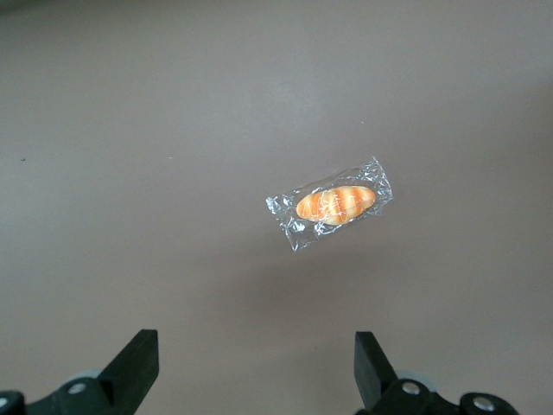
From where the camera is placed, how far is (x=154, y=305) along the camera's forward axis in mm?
624

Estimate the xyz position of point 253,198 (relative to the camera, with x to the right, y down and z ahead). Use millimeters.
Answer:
(-45, -24, 591)

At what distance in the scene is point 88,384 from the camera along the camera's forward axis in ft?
0.34

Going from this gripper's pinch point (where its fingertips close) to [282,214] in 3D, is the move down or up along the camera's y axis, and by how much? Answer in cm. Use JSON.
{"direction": "up", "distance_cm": 4.8}

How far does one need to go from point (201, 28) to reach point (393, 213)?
0.45m

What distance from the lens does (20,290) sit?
63.6 cm

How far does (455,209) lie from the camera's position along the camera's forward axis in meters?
0.58

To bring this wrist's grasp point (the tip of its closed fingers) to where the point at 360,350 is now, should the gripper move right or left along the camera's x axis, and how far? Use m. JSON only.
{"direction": "right", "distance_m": 0.045}

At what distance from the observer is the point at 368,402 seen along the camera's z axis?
125mm

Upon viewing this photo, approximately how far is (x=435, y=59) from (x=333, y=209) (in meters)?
0.30

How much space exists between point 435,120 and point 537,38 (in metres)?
0.19

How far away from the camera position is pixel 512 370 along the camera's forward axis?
0.60 m

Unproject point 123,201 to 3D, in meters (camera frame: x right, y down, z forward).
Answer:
(-0.280, -0.019, 0.600)

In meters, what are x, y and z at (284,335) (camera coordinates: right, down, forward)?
(0.010, 0.226, 0.616)

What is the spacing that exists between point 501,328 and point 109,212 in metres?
0.74

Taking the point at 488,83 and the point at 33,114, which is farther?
the point at 33,114

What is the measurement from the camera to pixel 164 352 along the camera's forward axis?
636 millimetres

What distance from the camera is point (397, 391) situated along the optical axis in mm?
105

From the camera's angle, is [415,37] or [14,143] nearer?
[415,37]

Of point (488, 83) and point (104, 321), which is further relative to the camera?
point (104, 321)

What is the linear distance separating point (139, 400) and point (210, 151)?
493 millimetres

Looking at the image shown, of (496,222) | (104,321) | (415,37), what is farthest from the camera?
(104,321)

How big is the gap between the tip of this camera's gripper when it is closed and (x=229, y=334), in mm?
497

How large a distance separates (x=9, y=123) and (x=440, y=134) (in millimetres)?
747

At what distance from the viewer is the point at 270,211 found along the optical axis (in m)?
0.59

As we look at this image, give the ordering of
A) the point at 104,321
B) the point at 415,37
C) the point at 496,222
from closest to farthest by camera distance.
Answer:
the point at 415,37
the point at 496,222
the point at 104,321

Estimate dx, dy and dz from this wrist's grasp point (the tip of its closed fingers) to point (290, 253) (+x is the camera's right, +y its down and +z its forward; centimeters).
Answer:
(3.3, 2.2, 43.5)
